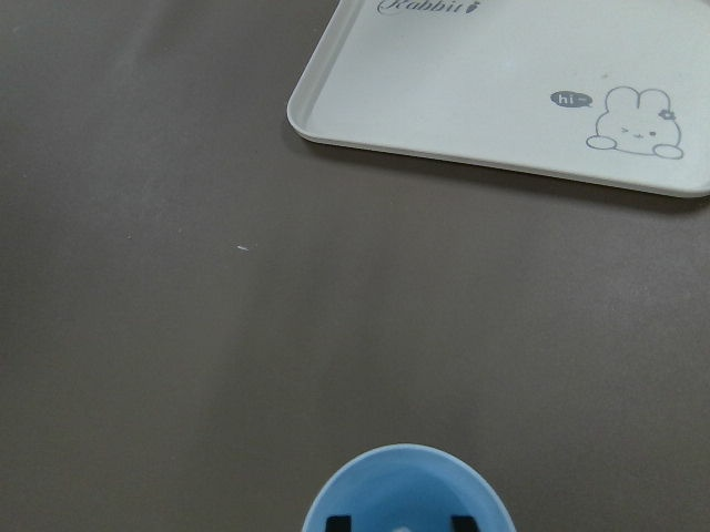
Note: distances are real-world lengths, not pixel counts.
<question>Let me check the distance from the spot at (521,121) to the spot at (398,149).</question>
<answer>Around 9.1 centimetres</answer>
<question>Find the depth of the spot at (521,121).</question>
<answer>Around 36.7 centimetres</answer>
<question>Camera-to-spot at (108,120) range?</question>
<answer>Around 43.4 centimetres</answer>
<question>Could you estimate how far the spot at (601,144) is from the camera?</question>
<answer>Around 34.6 centimetres</answer>
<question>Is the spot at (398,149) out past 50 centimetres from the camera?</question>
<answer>No</answer>
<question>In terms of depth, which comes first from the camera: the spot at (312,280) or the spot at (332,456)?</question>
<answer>The spot at (332,456)</answer>
